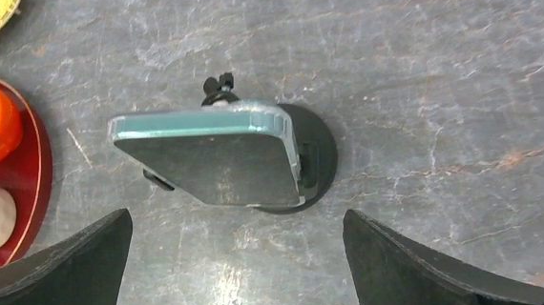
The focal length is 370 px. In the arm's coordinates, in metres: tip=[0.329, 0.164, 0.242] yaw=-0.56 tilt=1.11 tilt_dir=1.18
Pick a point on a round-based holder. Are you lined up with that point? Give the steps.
Round-based holder: at (24, 173)
Where the gripper would land if lowered vertically: (315, 234)
Gap right in the picture ≈ -0.369 m
Gap up in the picture ≈ 0.082 m
Picture right, in the arm's axes = (cos(yaw), sin(yaw)) = (cos(-0.56), sin(-0.56)) = (0.847, -0.531)
Picture up, in the arm's axes = (-sin(yaw), cos(yaw)) = (0.531, 0.847)
Move = gap right × picture right + gap up × picture up = -0.369 × (0.847, -0.531) + 0.082 × (0.531, 0.847) = (-0.269, 0.265) m
New position = tip + move = (0.329, 0.164) + (-0.269, 0.265) = (0.060, 0.429) m
Distance to move = √((-0.269)² + 0.265²) = 0.378 m
Lined up (within 0.02 m)? 0.378 ≥ 0.02, so no
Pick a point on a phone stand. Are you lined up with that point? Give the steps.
Phone stand: at (253, 173)
Where the gripper would land if lowered vertically: (315, 234)
Gap right in the picture ≈ -0.003 m
Gap up in the picture ≈ 0.024 m
Picture right, in the arm's axes = (cos(yaw), sin(yaw)) = (cos(-0.56), sin(-0.56)) = (0.847, -0.531)
Picture up, in the arm's axes = (-sin(yaw), cos(yaw)) = (0.531, 0.847)
Move = gap right × picture right + gap up × picture up = -0.003 × (0.847, -0.531) + 0.024 × (0.531, 0.847) = (0.010, 0.022) m
New position = tip + move = (0.329, 0.164) + (0.010, 0.022) = (0.339, 0.186) m
Distance to move = √(0.010² + 0.022²) = 0.024 m
Lined up (within 0.02 m)? 0.024 ≥ 0.02, so no
